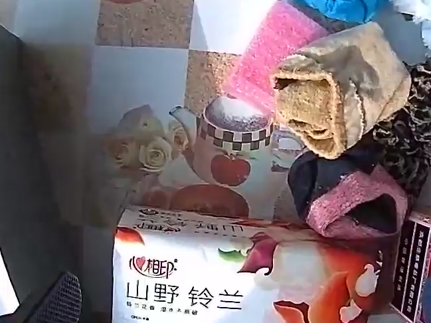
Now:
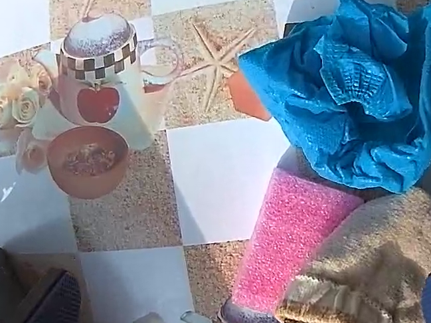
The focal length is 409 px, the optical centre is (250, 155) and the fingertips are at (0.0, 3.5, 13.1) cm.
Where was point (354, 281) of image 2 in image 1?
[329, 63]
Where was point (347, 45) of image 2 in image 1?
out of view
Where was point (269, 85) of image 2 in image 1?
out of view
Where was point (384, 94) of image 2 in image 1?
out of view
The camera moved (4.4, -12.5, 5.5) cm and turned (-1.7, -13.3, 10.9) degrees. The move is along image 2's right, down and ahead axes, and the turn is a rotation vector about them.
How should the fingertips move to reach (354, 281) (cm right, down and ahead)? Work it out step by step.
Same point in image 1: (329, 63)
Lens distortion: significant, but it mostly cancels in the depth
Corrected for the turn = (329, 63) rotated by (1.7, 13.3, -10.9) degrees = (412, 19)
Shift in y = 19 - 281 = -262 px
Pixels from centre = 19 - 155 = -136 px
Depth = (focal length × move down - pixels from centre × move ahead) / shift = (409 × (-12.5) - (-136) × 5.5) / (-262) = (-5112.5 - (-748)) / (-262) = -4364.5 / (-262) = 16.7 cm
Right of the camera ≈ 4.5 cm
Down from the camera ≈ 5.4 cm
From the fingertips = (right, down, depth) - fingertips = (4.5, 5.4, 16.7) - (0.0, 3.5, 13.1) = (4.5, 1.9, 3.6) cm
Between the fingers? no
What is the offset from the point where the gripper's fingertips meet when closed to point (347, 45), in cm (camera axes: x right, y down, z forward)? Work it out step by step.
Same point in image 1: out of view, so can't triangulate
Depth by eye ≈ 15.7 cm
Right of the camera ≈ 3.9 cm
Down from the camera ≈ -4.4 cm
From the fingertips = (right, down, depth) - fingertips = (3.9, -4.4, 15.7) - (0.0, 3.5, 13.1) = (3.9, -7.9, 2.6) cm
Between the fingers? no
